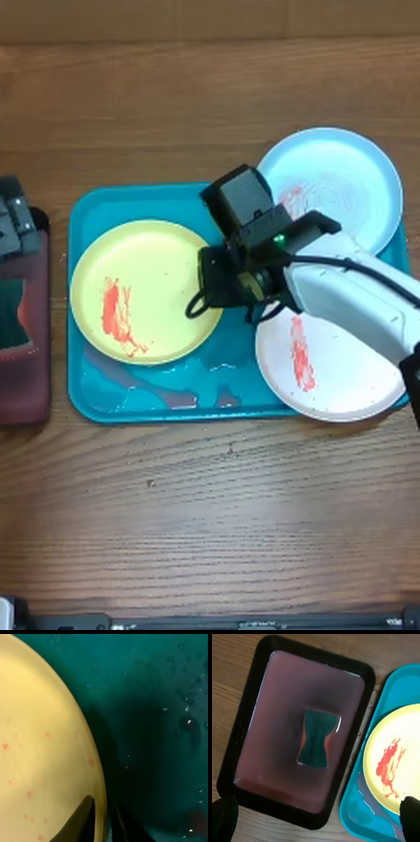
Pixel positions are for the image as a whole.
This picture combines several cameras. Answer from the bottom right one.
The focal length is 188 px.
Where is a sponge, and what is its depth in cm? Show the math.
Position in the image: (318, 737)
Edges: (310, 765), (323, 711)
Size in the image = √((323 - 310)² + (765 - 711)²) = 56 px
True size ≈ 8.8 cm
Depth = focal length × true size / size in the image = 188 × 8.8 / 56 = 29.5 cm
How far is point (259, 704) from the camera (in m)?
0.33
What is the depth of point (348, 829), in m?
0.32
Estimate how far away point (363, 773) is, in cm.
32.4
